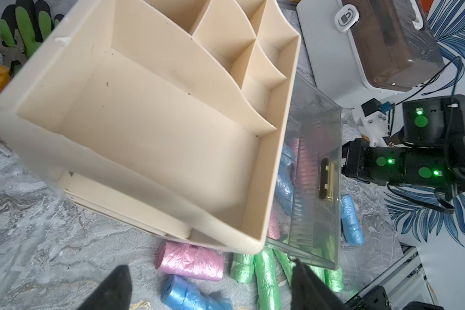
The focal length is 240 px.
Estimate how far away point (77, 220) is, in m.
0.328
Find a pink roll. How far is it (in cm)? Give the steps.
Location: (182, 259)
Edge pixels: (158, 255), (223, 267)
Apparent size = sqrt((223 - 158)^2 + (267 - 255)^2) = 66 px
Physical size ≈ 10.7 cm
Distance from the camera = focal length * physical size / apparent size = 240 * 10.7 / 66 = 38.9 cm
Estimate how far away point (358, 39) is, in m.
0.545
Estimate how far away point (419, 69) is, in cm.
50.4
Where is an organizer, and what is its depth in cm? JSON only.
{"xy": [142, 110], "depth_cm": 16.9}
